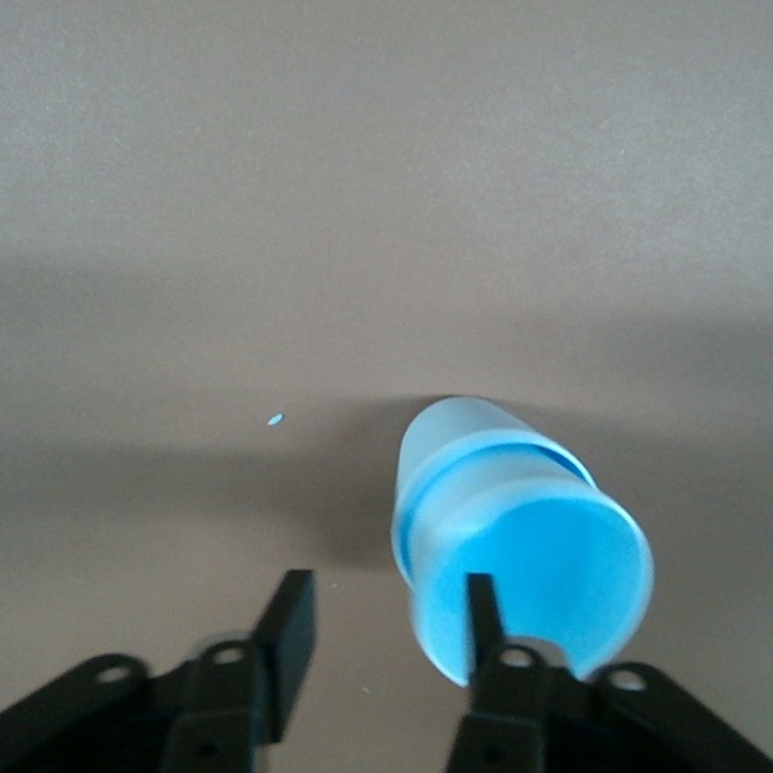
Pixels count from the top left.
the inner cup at 538,556 offset from gripper (L/R) (m) ... 0.048 to the right
vertical aim offset for the inner cup at 538,556, gripper frame (m) ... 0.002 up
the inner cup at 538,556 z-depth (m) ... 0.213
